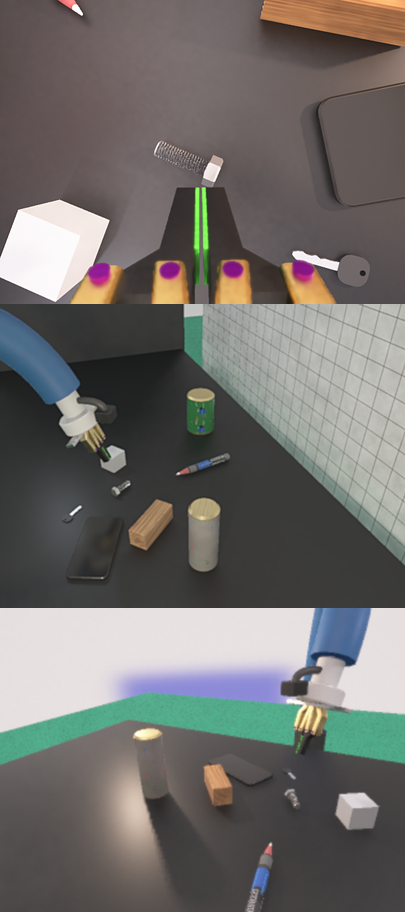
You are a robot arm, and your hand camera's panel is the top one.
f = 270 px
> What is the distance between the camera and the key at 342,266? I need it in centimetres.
Close to 18.5 centimetres.
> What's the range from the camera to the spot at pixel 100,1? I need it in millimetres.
Around 207 millimetres.
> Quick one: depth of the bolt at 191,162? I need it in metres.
Depth: 0.185 metres.
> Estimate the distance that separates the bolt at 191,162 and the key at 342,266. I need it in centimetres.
That's roughly 12.4 centimetres.
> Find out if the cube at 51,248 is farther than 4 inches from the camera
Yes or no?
Yes
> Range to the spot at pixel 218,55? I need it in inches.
It's about 7.8 inches away.
